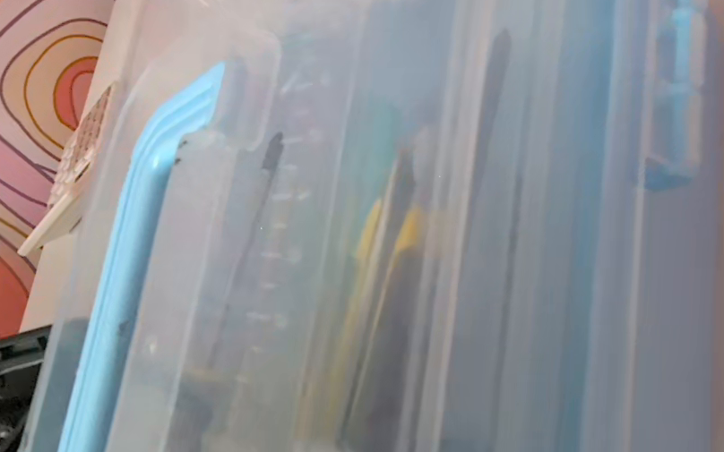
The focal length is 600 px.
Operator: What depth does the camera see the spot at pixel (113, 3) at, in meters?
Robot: 0.737 m
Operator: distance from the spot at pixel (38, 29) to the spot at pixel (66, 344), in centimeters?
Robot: 64.5 cm
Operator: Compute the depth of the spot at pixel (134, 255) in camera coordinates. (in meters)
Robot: 0.161 m
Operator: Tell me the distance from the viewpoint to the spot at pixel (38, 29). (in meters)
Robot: 0.679 m
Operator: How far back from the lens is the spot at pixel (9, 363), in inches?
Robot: 7.7 in
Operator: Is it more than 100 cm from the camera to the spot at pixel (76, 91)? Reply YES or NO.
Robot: NO
